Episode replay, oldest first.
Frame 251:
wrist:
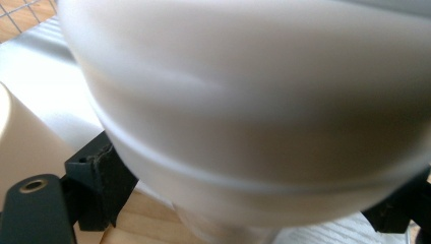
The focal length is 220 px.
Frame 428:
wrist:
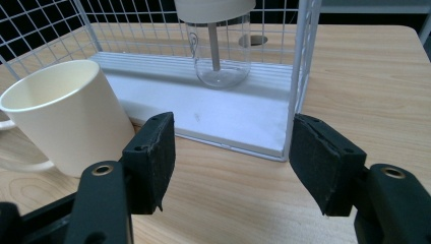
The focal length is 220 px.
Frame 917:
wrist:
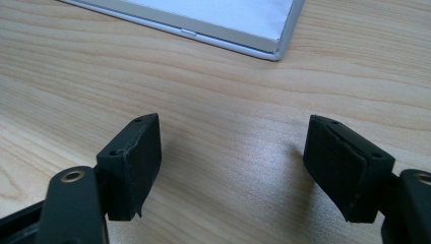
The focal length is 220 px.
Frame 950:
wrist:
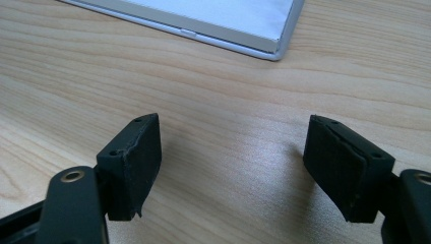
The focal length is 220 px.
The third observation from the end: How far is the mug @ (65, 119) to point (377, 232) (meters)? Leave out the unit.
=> 0.201
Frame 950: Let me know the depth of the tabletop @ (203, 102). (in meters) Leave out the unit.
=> 0.120
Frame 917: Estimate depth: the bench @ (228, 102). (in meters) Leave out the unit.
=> 0.120
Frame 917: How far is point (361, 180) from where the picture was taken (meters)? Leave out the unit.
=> 0.063
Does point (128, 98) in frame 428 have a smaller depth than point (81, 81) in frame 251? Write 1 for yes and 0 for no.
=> 0
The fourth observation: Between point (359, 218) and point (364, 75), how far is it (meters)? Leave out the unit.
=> 0.096
